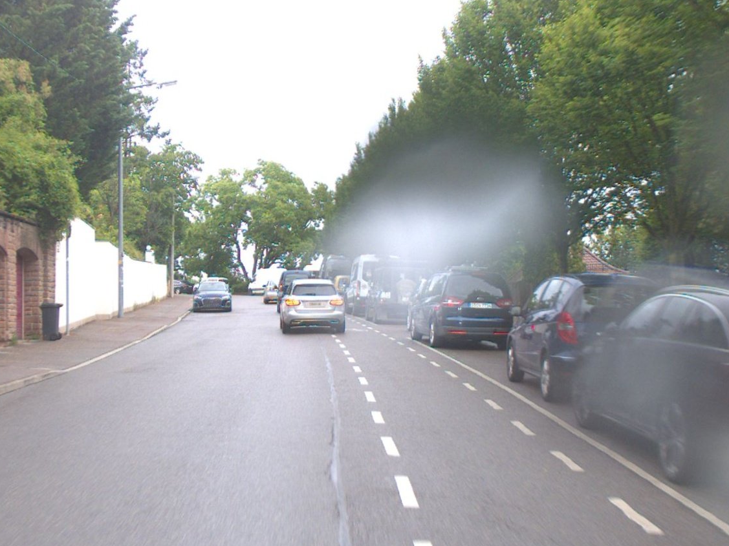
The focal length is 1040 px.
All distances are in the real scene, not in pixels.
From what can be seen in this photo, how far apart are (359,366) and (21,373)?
18.3 ft

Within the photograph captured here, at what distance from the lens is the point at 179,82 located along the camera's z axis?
4157 centimetres

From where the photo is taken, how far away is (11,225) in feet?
81.1

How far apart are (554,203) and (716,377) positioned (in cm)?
1520

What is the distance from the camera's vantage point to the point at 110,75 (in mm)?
35565

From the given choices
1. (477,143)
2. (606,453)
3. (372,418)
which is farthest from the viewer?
(477,143)

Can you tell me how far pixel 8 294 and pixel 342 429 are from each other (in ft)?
52.6

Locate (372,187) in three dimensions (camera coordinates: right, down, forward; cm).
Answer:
(33, -358, 4571)

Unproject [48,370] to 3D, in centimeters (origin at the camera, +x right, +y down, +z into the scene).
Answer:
(-540, 159, 1770)

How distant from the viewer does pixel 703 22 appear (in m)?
12.5

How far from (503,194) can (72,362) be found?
1190cm

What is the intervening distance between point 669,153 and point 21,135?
18.3m

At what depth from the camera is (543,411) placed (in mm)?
12170

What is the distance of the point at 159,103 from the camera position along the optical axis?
79363 mm

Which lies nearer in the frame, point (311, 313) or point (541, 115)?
point (541, 115)

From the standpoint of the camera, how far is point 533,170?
22.6m

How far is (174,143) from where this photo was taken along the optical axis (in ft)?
254

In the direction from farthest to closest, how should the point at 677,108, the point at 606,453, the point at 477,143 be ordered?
the point at 477,143 > the point at 677,108 > the point at 606,453

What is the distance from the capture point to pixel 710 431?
7.53 metres

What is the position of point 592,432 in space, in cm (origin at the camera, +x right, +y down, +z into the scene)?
(230, 155, 1066)

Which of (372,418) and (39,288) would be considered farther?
(39,288)

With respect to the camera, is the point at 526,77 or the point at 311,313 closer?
the point at 526,77

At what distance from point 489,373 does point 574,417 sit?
4.82m
